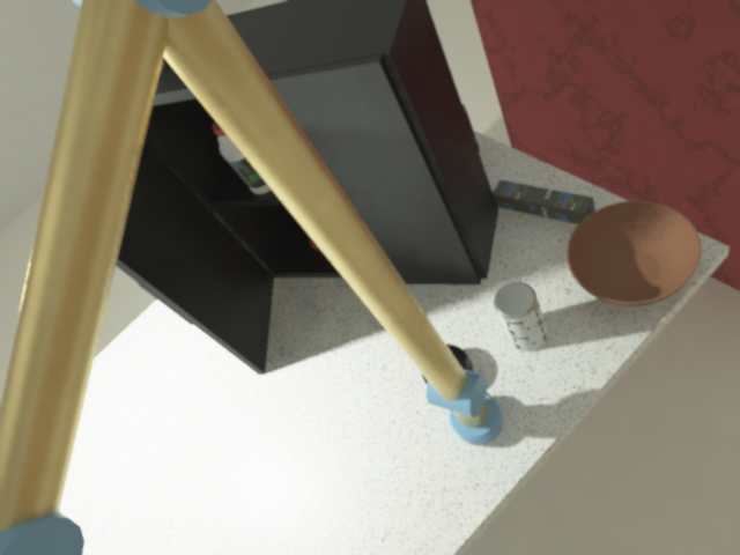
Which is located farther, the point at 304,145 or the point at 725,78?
the point at 725,78

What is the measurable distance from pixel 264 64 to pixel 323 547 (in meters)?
0.734

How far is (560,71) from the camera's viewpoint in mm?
1515

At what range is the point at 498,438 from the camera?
929 millimetres

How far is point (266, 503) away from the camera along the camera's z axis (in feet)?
3.353

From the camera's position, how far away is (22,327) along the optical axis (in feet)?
1.168

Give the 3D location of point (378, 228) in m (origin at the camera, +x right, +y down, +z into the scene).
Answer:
(0.015, -0.083, 1.005)

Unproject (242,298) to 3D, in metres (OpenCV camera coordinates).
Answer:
(-0.248, 0.042, 1.152)

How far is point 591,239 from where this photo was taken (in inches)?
40.08

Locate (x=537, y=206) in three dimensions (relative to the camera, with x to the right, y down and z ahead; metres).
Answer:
(0.309, -0.132, 1.097)

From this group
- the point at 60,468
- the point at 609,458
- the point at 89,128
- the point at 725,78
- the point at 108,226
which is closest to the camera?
the point at 89,128

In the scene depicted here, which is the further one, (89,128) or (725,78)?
(725,78)

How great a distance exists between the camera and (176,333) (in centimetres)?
132.8

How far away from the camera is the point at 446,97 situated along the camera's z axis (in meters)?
0.885

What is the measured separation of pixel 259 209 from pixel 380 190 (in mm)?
409

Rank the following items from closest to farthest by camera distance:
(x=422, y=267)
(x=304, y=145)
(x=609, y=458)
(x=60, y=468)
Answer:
(x=60, y=468), (x=304, y=145), (x=422, y=267), (x=609, y=458)

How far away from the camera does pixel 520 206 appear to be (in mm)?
1125

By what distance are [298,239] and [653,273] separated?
0.713 metres

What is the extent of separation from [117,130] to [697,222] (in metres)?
1.583

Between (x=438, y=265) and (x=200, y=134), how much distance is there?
49.3 centimetres

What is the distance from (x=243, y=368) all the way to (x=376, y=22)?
73.0 cm

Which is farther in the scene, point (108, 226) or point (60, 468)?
point (60, 468)

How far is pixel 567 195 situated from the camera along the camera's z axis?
1.073 metres
